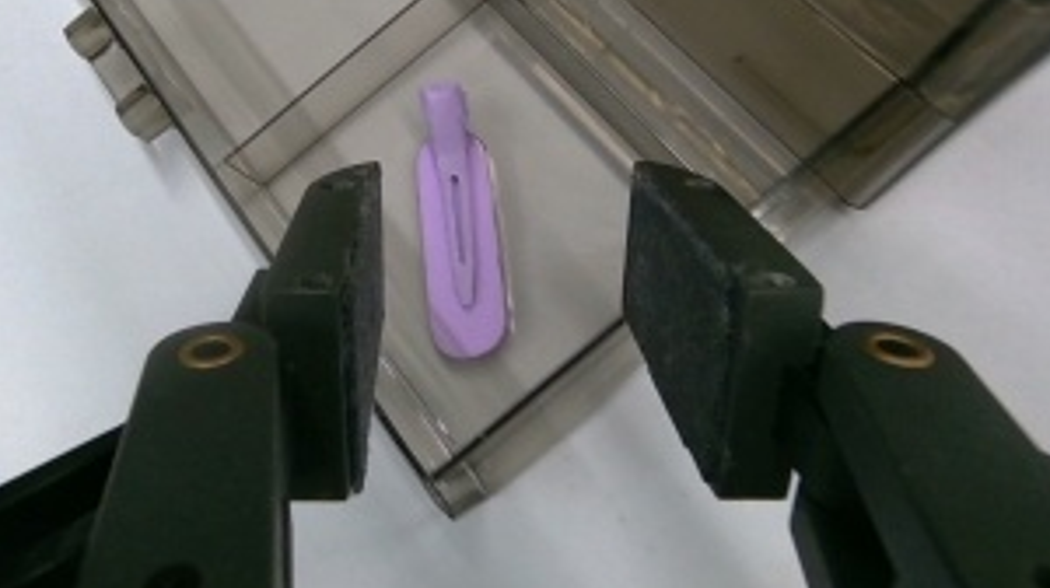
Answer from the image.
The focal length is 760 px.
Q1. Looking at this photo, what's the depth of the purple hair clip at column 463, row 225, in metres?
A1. 0.149 metres

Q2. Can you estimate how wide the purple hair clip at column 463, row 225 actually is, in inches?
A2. 0.6 inches

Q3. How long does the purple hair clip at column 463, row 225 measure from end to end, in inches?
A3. 2.1 inches

